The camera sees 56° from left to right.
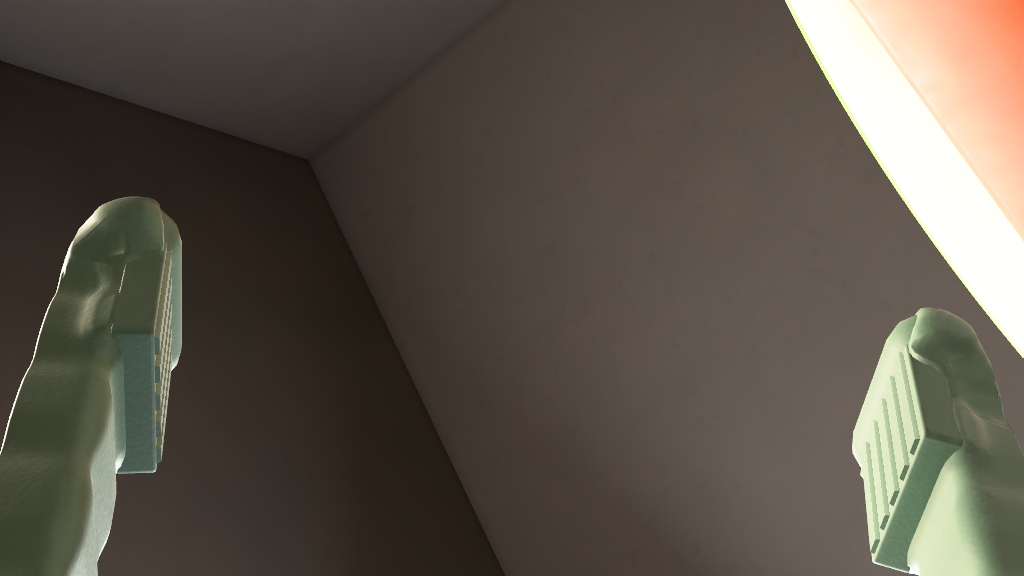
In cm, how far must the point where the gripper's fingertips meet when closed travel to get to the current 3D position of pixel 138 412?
7.0

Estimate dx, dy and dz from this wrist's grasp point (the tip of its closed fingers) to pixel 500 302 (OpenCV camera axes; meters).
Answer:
(-0.045, 0.044, 3.246)

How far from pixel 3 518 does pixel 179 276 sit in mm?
71

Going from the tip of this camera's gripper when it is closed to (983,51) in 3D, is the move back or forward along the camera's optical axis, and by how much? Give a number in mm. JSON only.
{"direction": "forward", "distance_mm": 393}

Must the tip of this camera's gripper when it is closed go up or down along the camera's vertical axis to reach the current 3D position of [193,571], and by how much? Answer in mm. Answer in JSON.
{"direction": "down", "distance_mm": 644}

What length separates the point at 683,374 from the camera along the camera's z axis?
3.110 meters

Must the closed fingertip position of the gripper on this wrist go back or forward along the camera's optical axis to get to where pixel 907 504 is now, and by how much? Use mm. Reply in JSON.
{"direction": "back", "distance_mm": 32}

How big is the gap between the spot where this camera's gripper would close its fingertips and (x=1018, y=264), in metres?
0.559

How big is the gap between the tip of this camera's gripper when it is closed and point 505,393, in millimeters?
3228

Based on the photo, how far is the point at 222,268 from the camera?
9.706ft

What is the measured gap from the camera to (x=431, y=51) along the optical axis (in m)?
3.582

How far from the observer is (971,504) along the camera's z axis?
129mm

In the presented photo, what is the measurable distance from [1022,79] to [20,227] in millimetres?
2346

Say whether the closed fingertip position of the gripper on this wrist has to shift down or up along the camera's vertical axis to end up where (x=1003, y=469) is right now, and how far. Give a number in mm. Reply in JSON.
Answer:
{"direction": "down", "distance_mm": 18}

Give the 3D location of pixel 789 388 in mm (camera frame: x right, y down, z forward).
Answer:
(857, 310, 2961)

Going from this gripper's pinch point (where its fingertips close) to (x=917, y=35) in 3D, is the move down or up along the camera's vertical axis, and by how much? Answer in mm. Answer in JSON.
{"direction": "up", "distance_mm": 163}

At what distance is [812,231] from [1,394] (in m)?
2.257

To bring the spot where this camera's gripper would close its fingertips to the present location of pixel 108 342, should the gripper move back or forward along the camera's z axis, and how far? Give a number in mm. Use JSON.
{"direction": "back", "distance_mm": 45}

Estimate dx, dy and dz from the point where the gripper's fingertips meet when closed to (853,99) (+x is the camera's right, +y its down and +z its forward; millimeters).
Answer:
(234, -139, 490)

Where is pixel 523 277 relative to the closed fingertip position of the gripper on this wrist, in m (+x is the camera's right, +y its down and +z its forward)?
(0.037, -0.045, 3.214)
